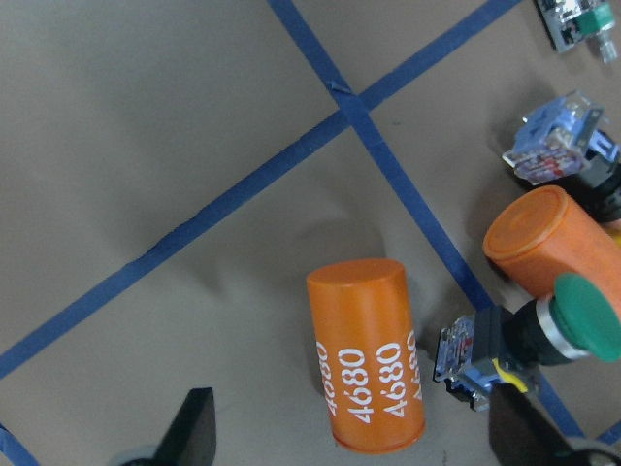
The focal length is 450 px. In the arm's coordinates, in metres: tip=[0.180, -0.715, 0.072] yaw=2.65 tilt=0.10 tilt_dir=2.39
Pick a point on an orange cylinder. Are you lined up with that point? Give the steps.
Orange cylinder: pixel (359, 296)
Spot straight below the gripper: (335, 359)
Offset right in the picture ≈ 0.010 m
Offset up in the picture ≈ 0.028 m
Picture right, in the arm's axes = (cos(yaw), sin(yaw)) = (cos(2.65), sin(2.65)) = (-0.882, 0.472)
Picture up, in the arm's axes = (-sin(yaw), cos(yaw)) = (-0.472, -0.882)
Move = offset right · picture right + offset up · picture up = 0.010 · (-0.882, 0.472) + 0.028 · (-0.472, -0.882) = (-0.022, -0.020) m
New position = tip + move = (0.180, -0.715) + (-0.022, -0.020) = (0.158, -0.735) m
Length of the move = √((-0.022)² + (-0.020)²) = 0.030 m
Lined up (within 0.02 m)? 0.030 ≥ 0.02, so no
